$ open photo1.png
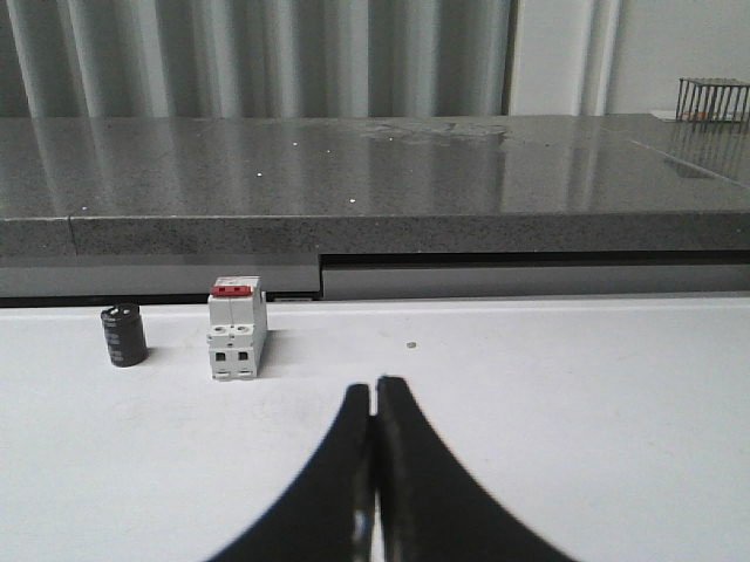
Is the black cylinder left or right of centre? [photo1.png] left
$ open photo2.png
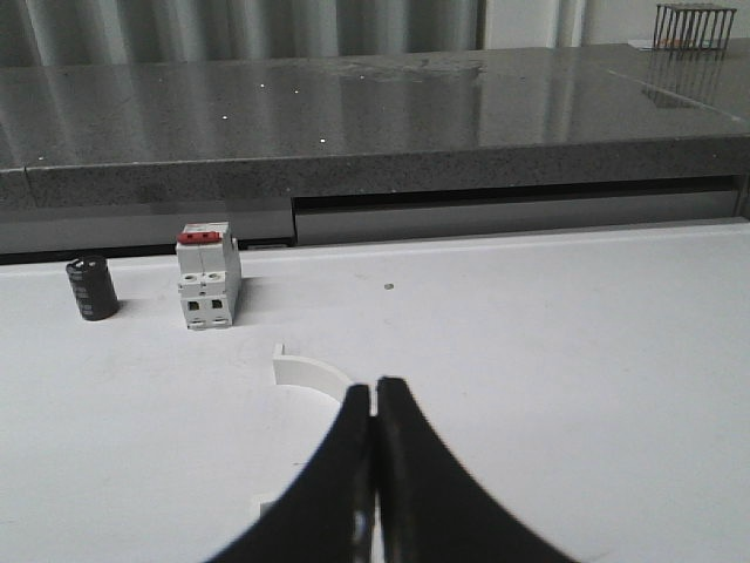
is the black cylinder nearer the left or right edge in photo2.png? left
